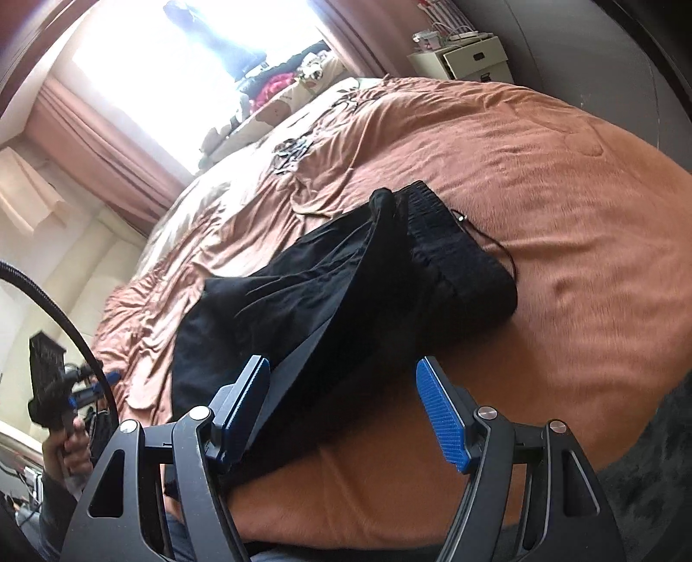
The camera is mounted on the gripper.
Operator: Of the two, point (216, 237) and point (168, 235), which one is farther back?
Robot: Point (168, 235)
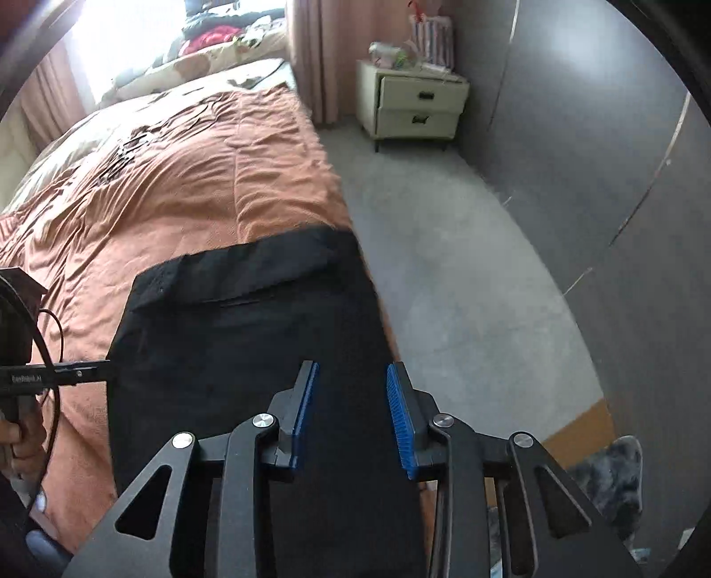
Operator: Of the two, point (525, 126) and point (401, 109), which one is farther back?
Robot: Point (401, 109)
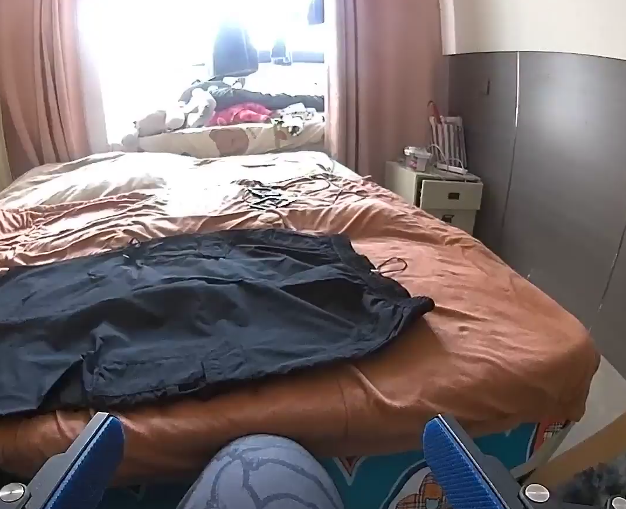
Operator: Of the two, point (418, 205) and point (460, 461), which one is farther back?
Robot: Point (418, 205)
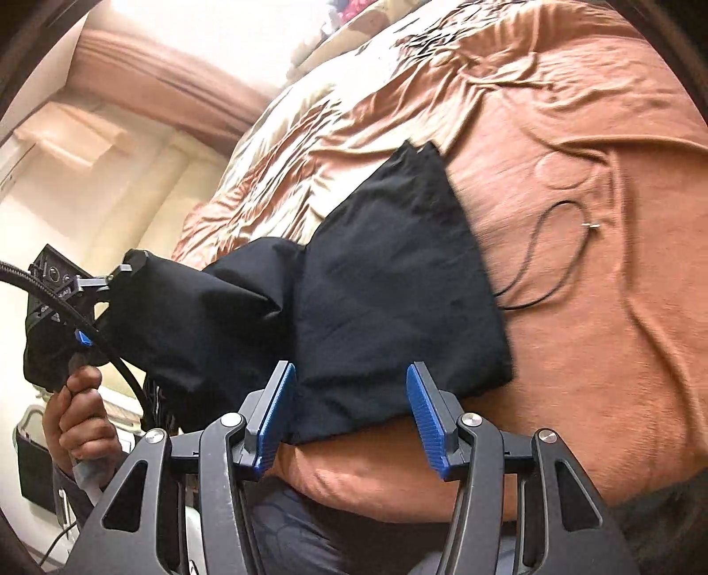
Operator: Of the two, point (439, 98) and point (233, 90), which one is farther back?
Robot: Point (233, 90)
